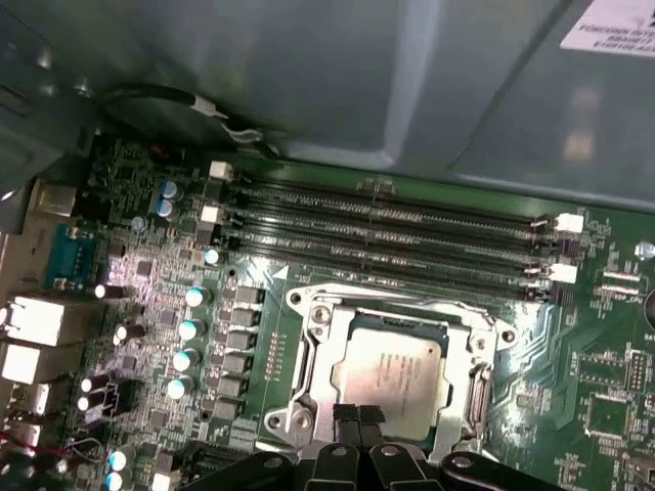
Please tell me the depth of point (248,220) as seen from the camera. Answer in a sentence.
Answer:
The depth of point (248,220) is 187 millimetres.
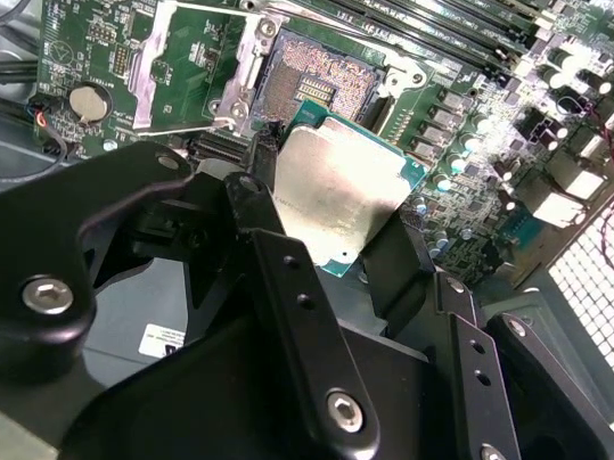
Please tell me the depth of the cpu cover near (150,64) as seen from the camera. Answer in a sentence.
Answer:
The depth of the cpu cover near (150,64) is 233 millimetres.
